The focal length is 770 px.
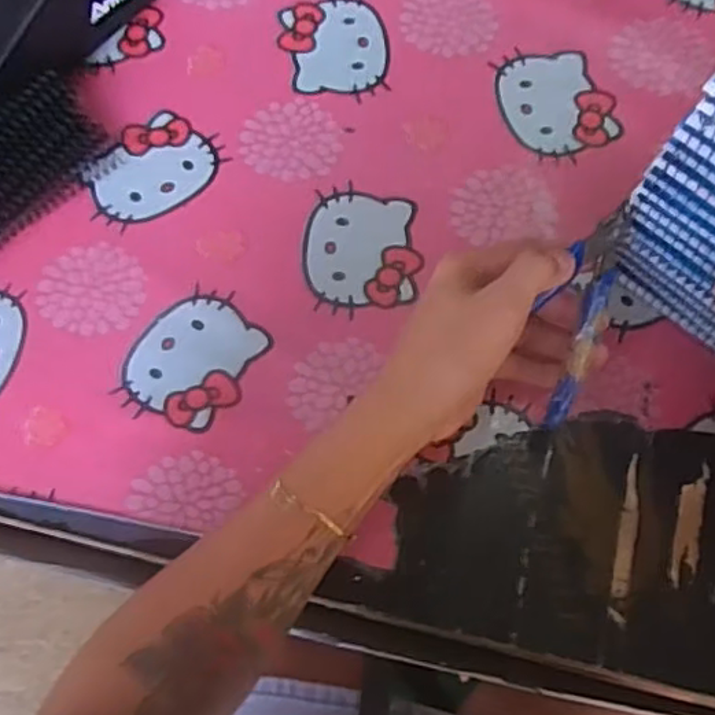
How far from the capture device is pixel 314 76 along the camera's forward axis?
548 mm

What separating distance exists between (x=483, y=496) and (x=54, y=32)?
404 mm

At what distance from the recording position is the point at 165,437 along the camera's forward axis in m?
0.457

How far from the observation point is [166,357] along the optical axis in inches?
18.75

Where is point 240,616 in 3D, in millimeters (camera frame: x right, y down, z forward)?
(-56, 125, 360)

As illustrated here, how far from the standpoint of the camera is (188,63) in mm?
560

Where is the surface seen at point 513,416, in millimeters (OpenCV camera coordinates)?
(92, 36, 447)

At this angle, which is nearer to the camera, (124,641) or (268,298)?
(124,641)

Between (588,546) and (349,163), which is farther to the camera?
(349,163)

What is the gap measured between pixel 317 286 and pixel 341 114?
130 mm

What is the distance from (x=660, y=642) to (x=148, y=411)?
32.0cm

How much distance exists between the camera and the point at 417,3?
0.564 metres

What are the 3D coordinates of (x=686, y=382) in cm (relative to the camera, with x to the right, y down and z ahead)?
(19.7, 1.5, 45.1)

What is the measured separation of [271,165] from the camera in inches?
20.64

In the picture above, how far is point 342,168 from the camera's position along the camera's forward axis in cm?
51.8

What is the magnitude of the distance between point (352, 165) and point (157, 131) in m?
0.134

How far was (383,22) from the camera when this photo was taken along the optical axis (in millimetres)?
559

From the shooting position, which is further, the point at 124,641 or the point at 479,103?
the point at 479,103

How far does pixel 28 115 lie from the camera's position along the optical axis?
1.690ft

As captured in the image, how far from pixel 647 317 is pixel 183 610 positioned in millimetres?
317

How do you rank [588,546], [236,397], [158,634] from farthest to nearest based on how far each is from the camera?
[236,397] > [588,546] > [158,634]

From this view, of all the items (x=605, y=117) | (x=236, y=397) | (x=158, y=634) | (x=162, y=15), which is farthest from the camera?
(x=162, y=15)

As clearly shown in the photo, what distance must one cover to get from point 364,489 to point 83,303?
23.0 centimetres
